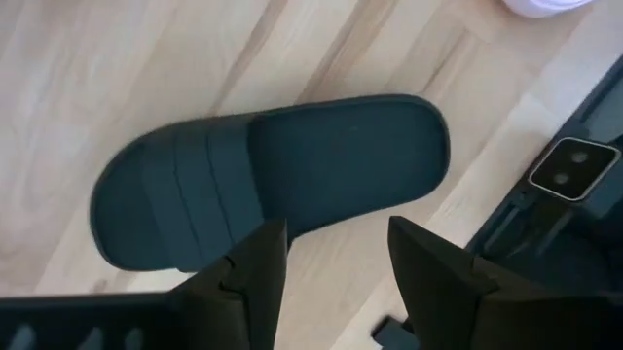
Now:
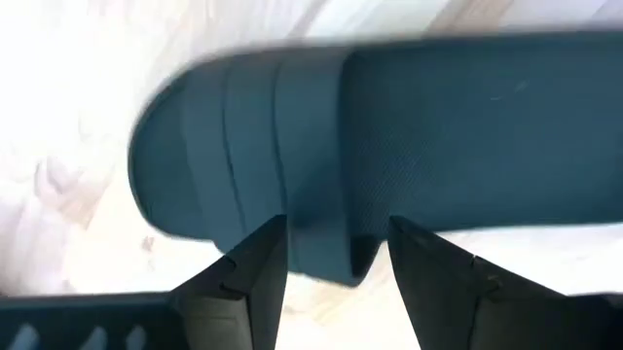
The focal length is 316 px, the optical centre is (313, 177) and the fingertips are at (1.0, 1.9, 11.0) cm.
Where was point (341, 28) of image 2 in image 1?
[242, 103]
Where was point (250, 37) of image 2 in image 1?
[180, 113]
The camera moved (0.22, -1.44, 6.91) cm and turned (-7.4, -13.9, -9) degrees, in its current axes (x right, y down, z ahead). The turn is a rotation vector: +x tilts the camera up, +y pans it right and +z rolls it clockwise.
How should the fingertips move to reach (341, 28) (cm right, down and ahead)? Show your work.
Same point in image 1: (242, 103)
Lens distortion: small
Corrected for the turn = (242, 103) rotated by (7.4, 13.9, 9) degrees = (334, 56)
Shift in y = 56 − 28 = 28 px
Pixels from centre = 56 − 177 = -121 px
Depth = (focal length × move down − pixels from centre × move ahead) ÷ shift = (316 × (-1.44) − (-121) × 6.91) ÷ 28 = (-455.04 − (-836.11)) ÷ 28 = 381.07 ÷ 28 = 13.6 cm
Right of the camera = (x − centre x) × depth ÷ focal length = (341 − 313) × 13.6 ÷ 316 = 1.2 cm
Down from the camera = (y − centre y) × depth ÷ focal length = (28 − 177) × 13.6 ÷ 316 = -6.4 cm
Offset = (right, down, depth) − fingertips = (1.2, -6.4, 13.6) − (1.0, 1.9, 11.0) = (0.2, -8.3, 2.6) cm
Would the fingertips close on that exact spot? no
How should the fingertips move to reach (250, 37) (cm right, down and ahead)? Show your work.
Same point in image 1: (180, 113)
Lens distortion: small
Corrected for the turn = (180, 113) rotated by (7.4, 13.9, 9) degrees = (274, 61)
Shift in x = 274 − 250 = 24 px
Pixels from centre = 274 − 313 = -39 px
Depth = (focal length × move right − pixels from centre × move ahead) ÷ shift = (316 × 0.22 − (-39) × 6.91) ÷ 24 = (69.52 − (-269.49)) ÷ 24 = 339.01 ÷ 24 = 14.1 cm
Right of the camera = (x − centre x) × depth ÷ focal length = (250 − 313) × 14.1 ÷ 316 = -2.8 cm
Down from the camera = (y − centre y) × depth ÷ focal length = (37 − 177) × 14.1 ÷ 316 = -6.2 cm
Offset = (right, down, depth) − fingertips = (-2.8, -6.2, 14.1) − (1.0, 1.9, 11.0) = (-3.8, -8.1, 3.1) cm
Would the fingertips close on that exact spot? no
